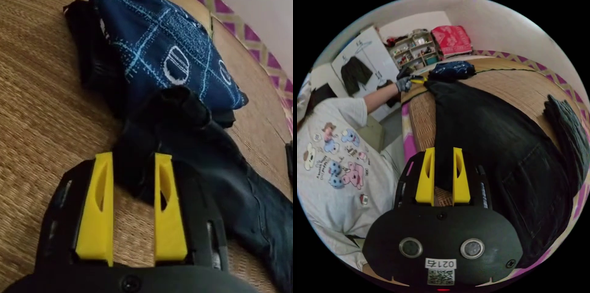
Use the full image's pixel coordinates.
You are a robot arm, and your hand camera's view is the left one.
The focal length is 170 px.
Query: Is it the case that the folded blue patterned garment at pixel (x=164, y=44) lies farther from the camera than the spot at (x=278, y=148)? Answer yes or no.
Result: No.
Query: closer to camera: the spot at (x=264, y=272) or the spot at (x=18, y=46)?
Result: The spot at (x=18, y=46).
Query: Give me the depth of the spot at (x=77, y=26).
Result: 26.2 centimetres.
